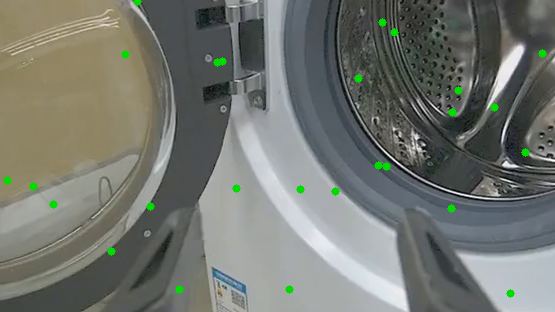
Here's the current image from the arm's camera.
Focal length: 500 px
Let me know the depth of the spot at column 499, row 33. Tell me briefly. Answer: Estimated at 28.6in.
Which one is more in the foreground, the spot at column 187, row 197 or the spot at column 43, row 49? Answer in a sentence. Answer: The spot at column 43, row 49 is closest.
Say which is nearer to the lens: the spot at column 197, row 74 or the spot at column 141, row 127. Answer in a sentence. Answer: The spot at column 141, row 127 is in front.
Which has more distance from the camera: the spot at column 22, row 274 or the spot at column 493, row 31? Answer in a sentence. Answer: The more distant is the spot at column 493, row 31.
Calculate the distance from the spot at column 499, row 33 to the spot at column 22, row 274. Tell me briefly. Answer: Straight line: 27.0in.
